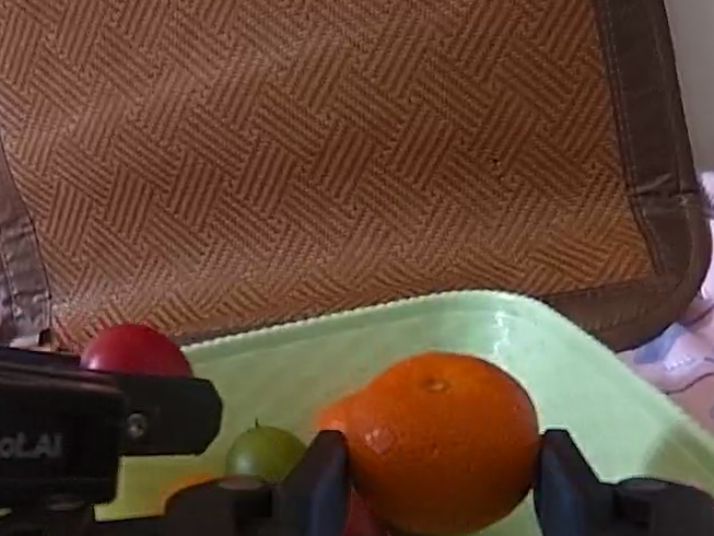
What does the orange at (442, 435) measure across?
32mm

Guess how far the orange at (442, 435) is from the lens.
129mm

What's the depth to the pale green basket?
260mm

